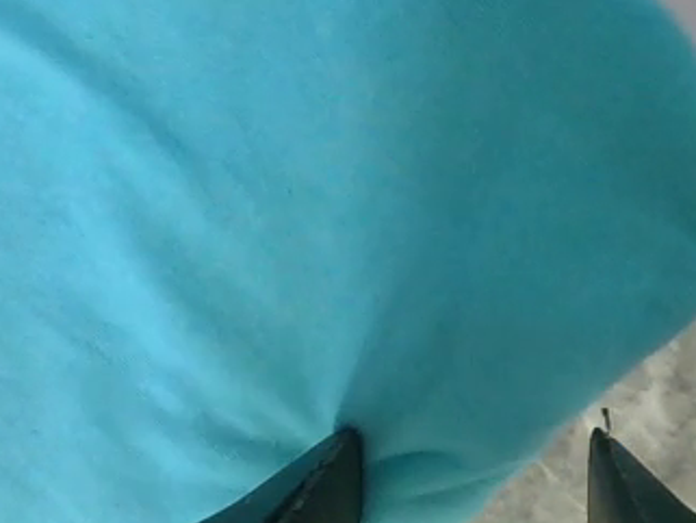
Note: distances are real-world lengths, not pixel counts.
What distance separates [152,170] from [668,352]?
0.12 metres

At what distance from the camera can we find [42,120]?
0.467 feet

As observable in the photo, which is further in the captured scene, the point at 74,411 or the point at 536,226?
the point at 74,411

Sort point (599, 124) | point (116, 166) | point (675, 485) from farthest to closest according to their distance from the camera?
1. point (675, 485)
2. point (116, 166)
3. point (599, 124)

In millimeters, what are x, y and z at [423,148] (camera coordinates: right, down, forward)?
(12, -17, 128)

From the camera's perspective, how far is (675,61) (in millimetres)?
116

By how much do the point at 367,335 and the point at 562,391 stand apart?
3.3cm

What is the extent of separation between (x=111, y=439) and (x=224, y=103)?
0.06 m

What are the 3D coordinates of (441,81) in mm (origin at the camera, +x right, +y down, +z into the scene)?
(14, -26, 125)

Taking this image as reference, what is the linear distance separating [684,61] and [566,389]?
0.174 feet

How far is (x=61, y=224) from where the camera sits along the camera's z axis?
148mm

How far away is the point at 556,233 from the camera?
126 millimetres

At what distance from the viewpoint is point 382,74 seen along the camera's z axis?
0.414 feet

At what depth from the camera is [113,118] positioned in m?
0.14

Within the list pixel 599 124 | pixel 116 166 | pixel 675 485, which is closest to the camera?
pixel 599 124

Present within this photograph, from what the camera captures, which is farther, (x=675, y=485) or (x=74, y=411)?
(x=675, y=485)

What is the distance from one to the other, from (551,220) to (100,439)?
0.09m

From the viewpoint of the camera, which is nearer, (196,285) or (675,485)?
(196,285)

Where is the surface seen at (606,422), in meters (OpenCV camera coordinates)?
(0.061, 0.038, 0.194)

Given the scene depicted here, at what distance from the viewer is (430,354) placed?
13.6 centimetres

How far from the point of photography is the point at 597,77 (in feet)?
0.39

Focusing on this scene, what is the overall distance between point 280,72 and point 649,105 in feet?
0.17

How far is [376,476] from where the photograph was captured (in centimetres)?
14.6
